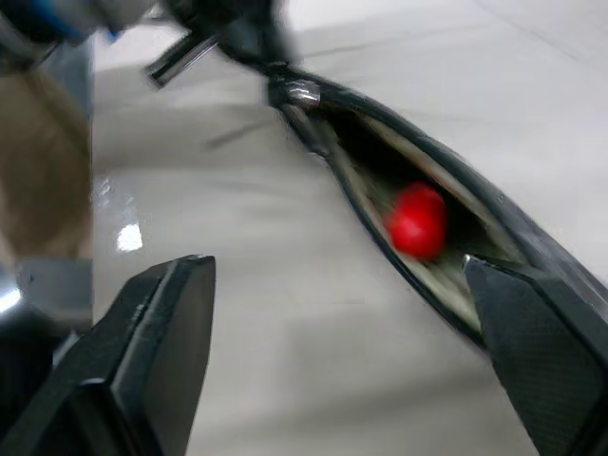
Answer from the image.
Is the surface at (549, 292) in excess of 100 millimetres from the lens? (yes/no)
no

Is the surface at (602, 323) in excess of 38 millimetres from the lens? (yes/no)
yes

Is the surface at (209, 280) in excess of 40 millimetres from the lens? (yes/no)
yes

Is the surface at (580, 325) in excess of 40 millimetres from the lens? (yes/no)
yes

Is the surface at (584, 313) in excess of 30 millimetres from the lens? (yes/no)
yes

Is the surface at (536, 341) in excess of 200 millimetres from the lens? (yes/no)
no

